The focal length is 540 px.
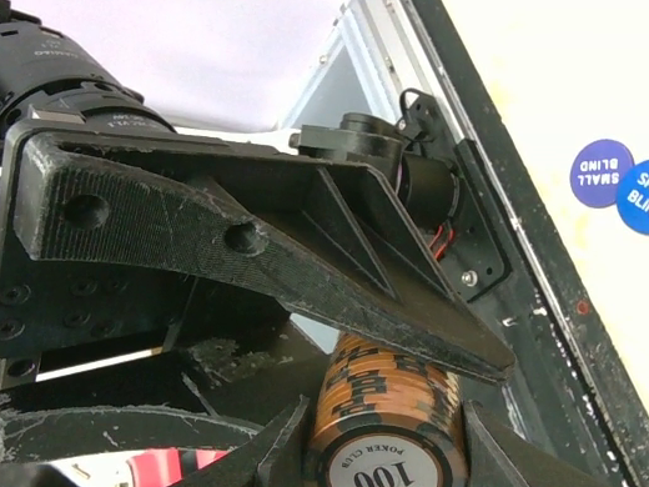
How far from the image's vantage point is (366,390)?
0.408 feet

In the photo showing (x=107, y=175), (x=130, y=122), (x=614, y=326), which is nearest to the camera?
(x=107, y=175)

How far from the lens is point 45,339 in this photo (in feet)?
0.467

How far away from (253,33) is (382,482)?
619 millimetres

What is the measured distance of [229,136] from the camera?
0.653m

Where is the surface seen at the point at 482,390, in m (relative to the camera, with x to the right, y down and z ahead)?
(0.129, 0.120, 0.426)

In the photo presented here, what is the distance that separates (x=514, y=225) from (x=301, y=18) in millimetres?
381

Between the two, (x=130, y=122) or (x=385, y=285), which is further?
(x=130, y=122)

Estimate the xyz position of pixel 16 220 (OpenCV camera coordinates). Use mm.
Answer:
(-61, -4, 117)

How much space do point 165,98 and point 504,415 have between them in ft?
1.797

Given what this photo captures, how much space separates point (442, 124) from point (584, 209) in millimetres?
165

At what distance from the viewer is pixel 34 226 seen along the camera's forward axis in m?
0.112

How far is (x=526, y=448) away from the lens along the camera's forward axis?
0.295ft

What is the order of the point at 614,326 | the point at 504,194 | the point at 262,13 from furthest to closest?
the point at 262,13
the point at 504,194
the point at 614,326

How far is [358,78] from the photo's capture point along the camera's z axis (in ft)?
2.018

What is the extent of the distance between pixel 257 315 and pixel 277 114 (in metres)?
0.615

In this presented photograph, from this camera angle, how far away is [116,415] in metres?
0.147

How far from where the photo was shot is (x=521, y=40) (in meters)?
0.428

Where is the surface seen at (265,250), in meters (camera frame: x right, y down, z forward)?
(-0.013, 0.002, 0.129)

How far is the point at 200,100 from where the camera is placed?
724 mm

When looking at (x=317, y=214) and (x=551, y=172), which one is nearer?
(x=317, y=214)

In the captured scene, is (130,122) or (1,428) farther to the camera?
(130,122)

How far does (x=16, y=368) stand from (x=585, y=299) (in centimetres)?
34.0
